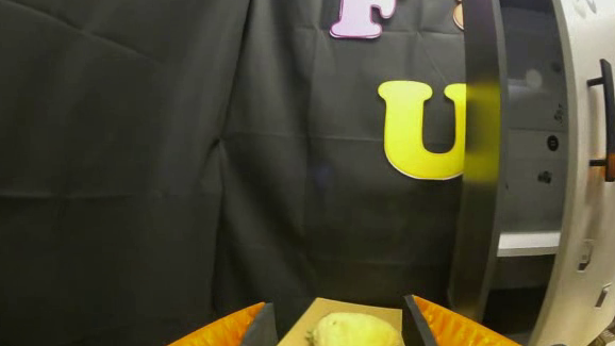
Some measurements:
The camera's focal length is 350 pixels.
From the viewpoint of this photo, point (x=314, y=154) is 101 centimetres away.
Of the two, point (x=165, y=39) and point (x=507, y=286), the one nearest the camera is point (x=507, y=286).
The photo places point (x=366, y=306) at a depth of 95 centimetres.
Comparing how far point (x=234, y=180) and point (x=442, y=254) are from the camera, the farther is point (x=234, y=180).
